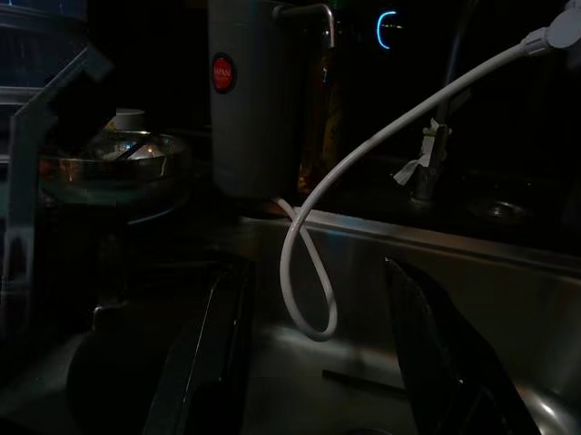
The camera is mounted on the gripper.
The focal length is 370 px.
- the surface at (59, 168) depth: 33.7 cm.
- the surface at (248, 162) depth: 46.6 cm.
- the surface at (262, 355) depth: 50.2 cm.
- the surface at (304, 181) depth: 51.8 cm.
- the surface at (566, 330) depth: 41.5 cm.
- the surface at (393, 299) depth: 10.1 cm.
